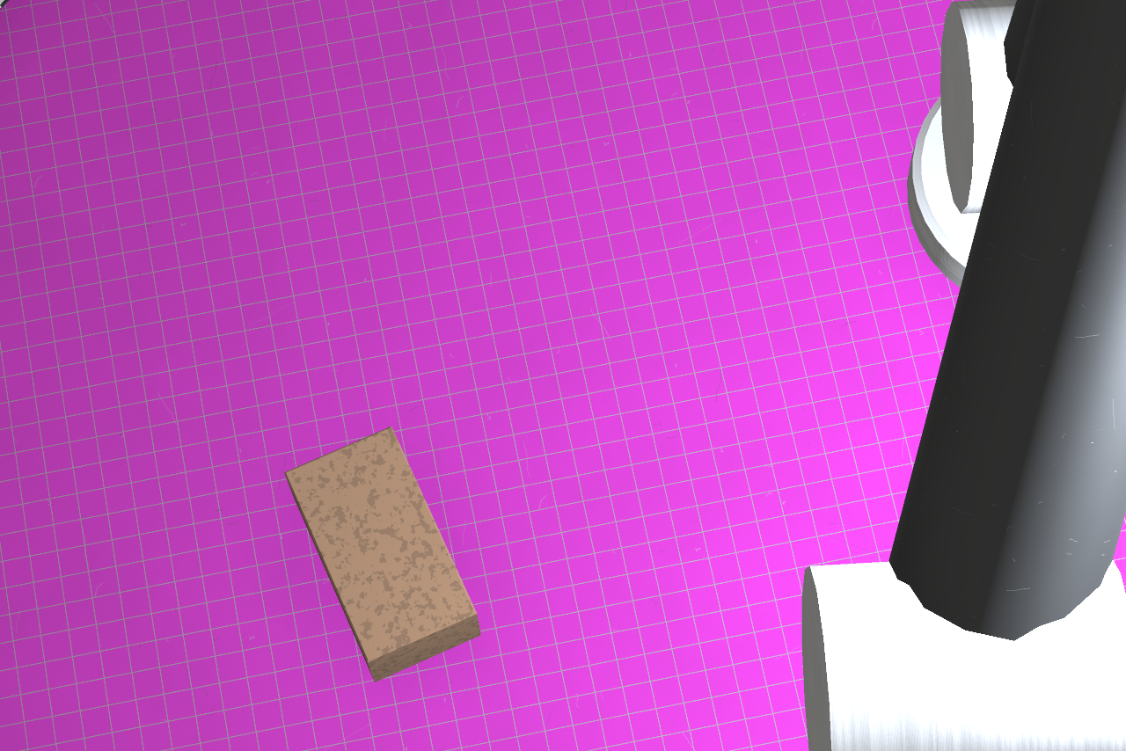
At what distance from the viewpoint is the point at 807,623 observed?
3.289ft

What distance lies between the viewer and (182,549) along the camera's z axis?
133.6cm

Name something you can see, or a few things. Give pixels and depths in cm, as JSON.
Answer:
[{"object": "box", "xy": [383, 553], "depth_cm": 128.7}]

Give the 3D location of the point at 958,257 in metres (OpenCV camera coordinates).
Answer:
(0.198, -0.059, 1.345)

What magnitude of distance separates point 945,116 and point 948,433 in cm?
40.0

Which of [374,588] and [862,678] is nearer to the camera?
[862,678]

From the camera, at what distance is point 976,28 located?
1.244 metres

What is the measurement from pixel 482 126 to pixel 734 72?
13.5 centimetres

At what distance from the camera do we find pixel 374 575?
1.284 meters

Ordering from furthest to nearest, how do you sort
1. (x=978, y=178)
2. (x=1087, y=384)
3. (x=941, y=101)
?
(x=941, y=101) > (x=978, y=178) > (x=1087, y=384)

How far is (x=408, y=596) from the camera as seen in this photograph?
1.280 metres

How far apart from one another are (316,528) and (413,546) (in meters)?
0.048

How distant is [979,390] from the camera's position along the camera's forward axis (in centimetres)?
93.8

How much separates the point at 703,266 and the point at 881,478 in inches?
5.65

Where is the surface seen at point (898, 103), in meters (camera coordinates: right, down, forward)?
(0.176, -0.142, 1.409)

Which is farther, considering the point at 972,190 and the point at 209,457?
the point at 209,457

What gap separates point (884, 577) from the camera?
96.8cm

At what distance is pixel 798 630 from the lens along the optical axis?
1.317 meters
